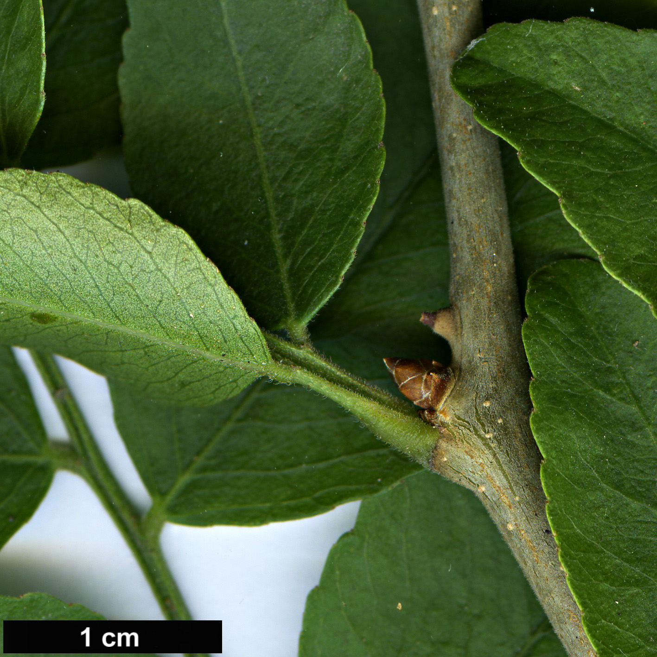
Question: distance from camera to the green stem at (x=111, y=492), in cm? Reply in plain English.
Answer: The depth is 4.8 cm.

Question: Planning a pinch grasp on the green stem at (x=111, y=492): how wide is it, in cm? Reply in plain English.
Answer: Approximately 0.1 cm.

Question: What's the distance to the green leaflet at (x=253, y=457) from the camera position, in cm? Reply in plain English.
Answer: I'd say 4.4 cm.

